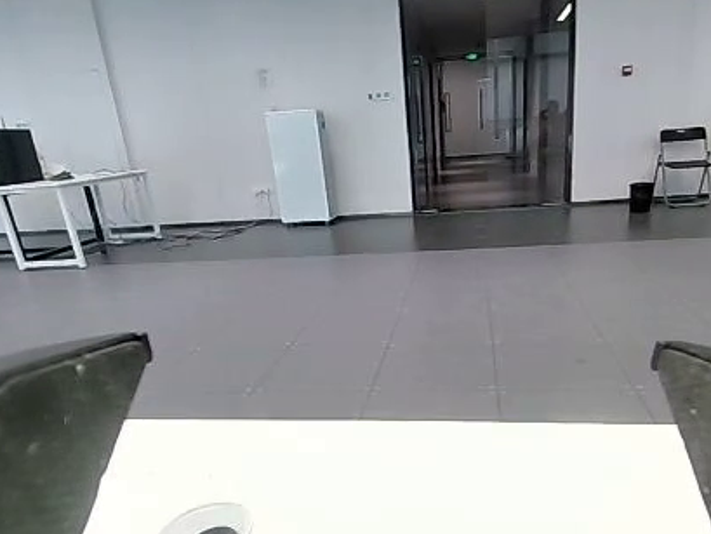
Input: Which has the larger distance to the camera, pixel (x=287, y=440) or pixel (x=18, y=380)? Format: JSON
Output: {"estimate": "pixel (x=287, y=440)"}
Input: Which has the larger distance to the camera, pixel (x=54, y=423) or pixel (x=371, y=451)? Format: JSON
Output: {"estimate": "pixel (x=371, y=451)"}
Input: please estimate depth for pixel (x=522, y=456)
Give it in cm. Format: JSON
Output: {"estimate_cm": 32.9}
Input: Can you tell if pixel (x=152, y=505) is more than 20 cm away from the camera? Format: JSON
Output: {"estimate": true}
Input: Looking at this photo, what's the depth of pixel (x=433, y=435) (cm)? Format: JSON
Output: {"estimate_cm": 36.4}
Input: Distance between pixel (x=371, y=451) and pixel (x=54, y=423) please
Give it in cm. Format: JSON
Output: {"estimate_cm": 30.4}
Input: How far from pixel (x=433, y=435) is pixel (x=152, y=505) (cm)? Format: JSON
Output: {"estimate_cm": 18.9}
